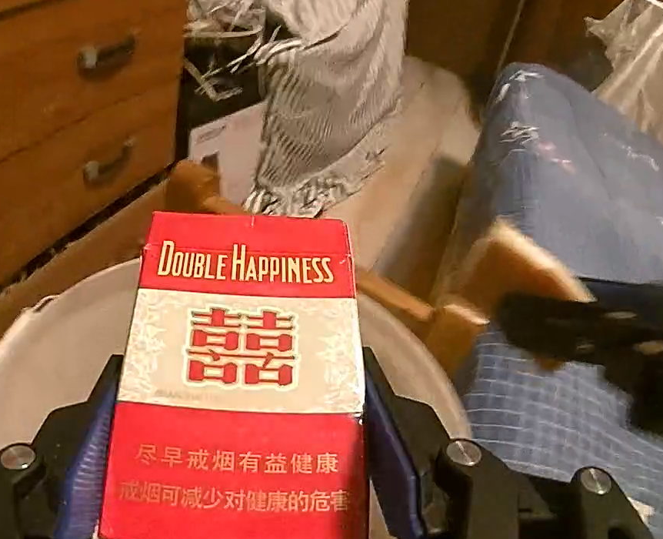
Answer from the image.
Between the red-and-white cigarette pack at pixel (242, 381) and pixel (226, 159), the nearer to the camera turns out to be the red-and-white cigarette pack at pixel (242, 381).
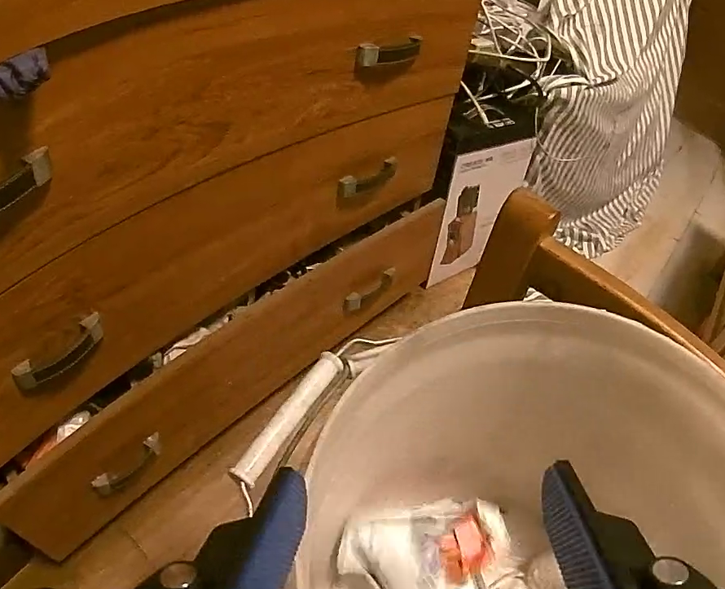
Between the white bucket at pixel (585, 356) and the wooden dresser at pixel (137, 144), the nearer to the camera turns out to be the white bucket.
